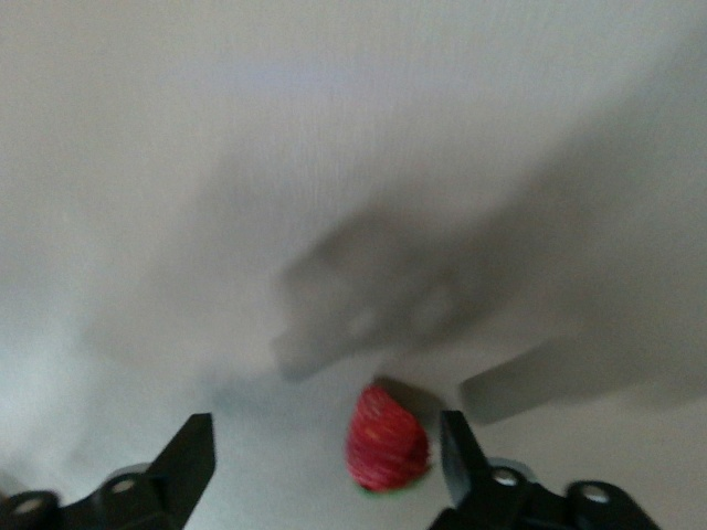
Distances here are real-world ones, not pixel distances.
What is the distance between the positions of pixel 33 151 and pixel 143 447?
0.17 m

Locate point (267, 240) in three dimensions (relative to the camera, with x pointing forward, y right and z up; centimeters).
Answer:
(15.8, -3.3, 1.0)

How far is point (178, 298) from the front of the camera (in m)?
0.18

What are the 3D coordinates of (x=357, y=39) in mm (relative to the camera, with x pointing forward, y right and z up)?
(119, 0, 64)

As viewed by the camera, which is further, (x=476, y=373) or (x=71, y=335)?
(x=71, y=335)

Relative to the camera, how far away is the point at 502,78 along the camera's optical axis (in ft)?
0.37

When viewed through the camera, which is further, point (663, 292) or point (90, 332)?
point (90, 332)

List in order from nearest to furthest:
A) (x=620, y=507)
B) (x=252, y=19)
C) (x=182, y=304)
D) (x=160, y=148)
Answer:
1. (x=620, y=507)
2. (x=252, y=19)
3. (x=160, y=148)
4. (x=182, y=304)

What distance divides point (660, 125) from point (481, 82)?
1.81 inches

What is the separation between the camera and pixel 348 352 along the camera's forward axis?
17.0cm

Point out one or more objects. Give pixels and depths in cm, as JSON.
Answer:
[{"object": "strawberry", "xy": [388, 440], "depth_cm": 15.1}]

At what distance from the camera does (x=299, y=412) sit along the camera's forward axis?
7.56 inches

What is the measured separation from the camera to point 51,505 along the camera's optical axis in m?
0.10

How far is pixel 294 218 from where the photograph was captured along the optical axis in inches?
5.93

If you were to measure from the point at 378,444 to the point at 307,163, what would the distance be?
0.10 metres

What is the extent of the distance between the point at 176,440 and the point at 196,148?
9.6 centimetres

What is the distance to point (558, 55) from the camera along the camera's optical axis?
0.11m

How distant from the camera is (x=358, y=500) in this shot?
20.6 centimetres
